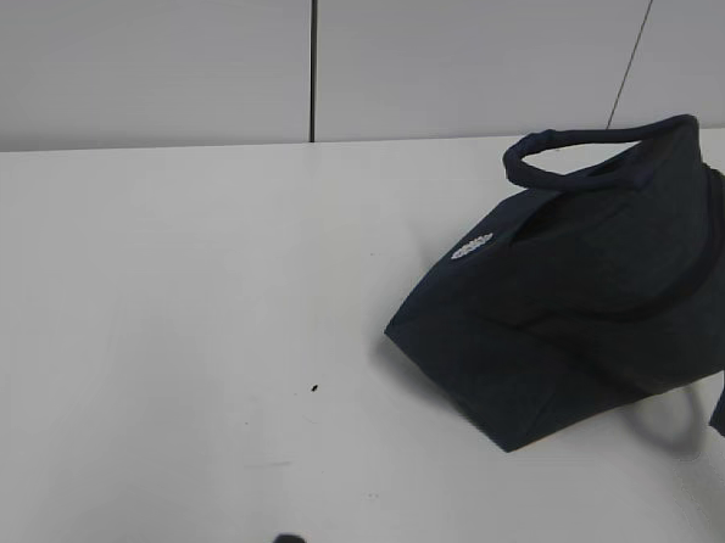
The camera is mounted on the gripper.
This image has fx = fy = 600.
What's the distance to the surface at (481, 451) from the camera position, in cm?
~41 cm
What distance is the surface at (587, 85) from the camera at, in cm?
~68 cm
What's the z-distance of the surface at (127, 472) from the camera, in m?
~0.39 m
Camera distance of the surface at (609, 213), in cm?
~31 cm
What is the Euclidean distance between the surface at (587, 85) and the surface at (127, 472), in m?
~0.60 m
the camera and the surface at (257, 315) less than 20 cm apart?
No
